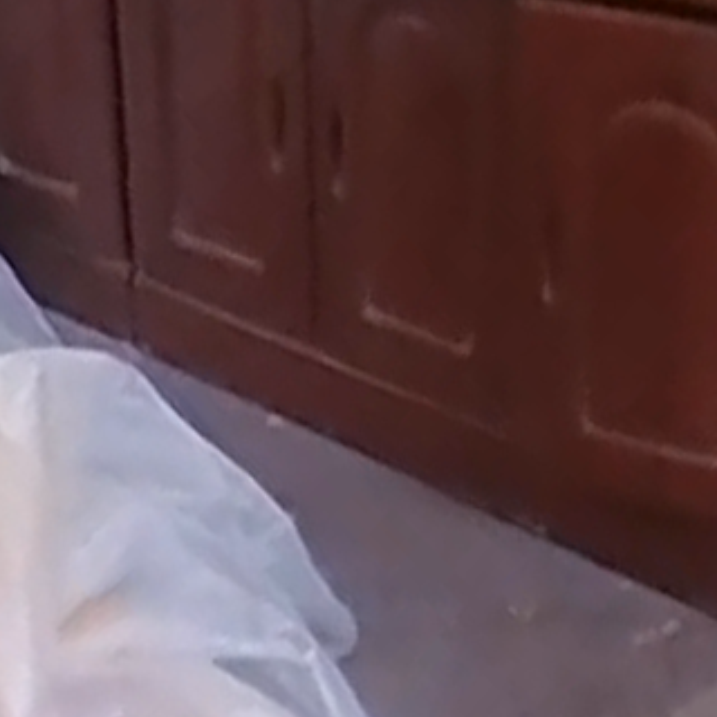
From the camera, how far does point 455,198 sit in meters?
1.91

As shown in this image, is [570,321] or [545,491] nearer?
[570,321]

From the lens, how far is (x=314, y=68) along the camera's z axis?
2.01 metres

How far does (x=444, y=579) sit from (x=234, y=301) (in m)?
0.51

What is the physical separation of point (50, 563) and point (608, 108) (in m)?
0.89

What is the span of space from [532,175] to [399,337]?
0.33 metres

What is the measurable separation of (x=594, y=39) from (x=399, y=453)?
2.219ft

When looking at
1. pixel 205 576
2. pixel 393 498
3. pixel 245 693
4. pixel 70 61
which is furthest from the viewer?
pixel 70 61

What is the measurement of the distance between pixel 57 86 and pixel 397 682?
0.91 m

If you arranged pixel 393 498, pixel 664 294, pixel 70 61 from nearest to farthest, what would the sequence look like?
pixel 664 294 → pixel 393 498 → pixel 70 61

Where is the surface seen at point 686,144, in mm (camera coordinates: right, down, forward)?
(315, -205, 1647)

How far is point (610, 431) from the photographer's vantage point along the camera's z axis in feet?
6.02

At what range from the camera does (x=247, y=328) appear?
2225 millimetres

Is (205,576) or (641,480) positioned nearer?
(205,576)

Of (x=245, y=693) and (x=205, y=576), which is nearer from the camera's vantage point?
(x=245, y=693)

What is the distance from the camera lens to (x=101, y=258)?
2.34 m

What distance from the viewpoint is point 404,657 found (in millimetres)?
1886

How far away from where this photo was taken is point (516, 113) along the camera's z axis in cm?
176.9

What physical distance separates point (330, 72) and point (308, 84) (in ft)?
0.17

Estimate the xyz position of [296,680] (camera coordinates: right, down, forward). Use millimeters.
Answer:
(-34, 183, 1022)

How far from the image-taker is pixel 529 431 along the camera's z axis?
6.455 ft

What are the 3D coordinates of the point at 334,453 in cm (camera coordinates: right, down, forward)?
(-2.6, 11.1, 207.3)

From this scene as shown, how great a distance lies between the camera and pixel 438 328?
1994 millimetres
